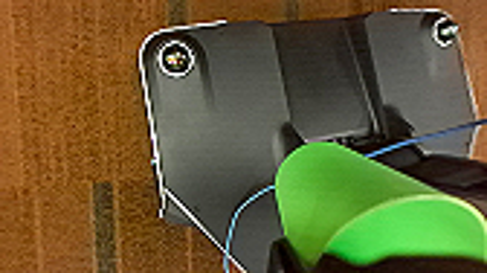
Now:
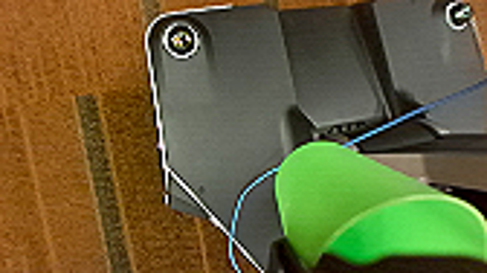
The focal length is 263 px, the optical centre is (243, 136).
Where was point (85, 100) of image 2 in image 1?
[102, 186]
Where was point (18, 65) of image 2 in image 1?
[41, 147]
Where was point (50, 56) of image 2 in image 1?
[74, 141]
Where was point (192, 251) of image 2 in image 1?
out of view
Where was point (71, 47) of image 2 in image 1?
[95, 134]
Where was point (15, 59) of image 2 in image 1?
[39, 141]
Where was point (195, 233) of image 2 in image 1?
out of view
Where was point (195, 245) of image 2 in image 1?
out of view
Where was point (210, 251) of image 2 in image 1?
out of view
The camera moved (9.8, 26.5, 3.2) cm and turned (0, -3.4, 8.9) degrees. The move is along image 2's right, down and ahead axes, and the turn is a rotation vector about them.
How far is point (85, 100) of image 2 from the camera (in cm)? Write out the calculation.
Same point in image 1: (102, 186)
Lens distortion: small
Corrected for the turn = (102, 186) rotated by (0, 3.4, -8.9) degrees = (130, 204)
Parallax in y = 204 - 100 = 104 px
Pixels from centre = 204 - 136 = 68 px
Depth = (focal length * move down - pixels from centre * move ahead) / parallax = (263 * 26.5 - 68 * 3.2) / 104 = (6969.5 - 217.6) / 104 = 6751.9 / 104 = 64.9 cm
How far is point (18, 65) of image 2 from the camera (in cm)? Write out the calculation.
Same point in image 1: (41, 147)
Lens distortion: small
Corrected for the turn = (41, 147) rotated by (0, 3.4, -8.9) degrees = (69, 175)
Parallax in y = 175 - 65 = 110 px
Pixels from centre = 175 - 136 = 39 px
Depth = (focal length * move down - pixels from centre * move ahead) / parallax = (263 * 26.5 - 39 * 3.2) / 110 = (6969.5 - 124.8) / 110 = 6844.7 / 110 = 62.2 cm
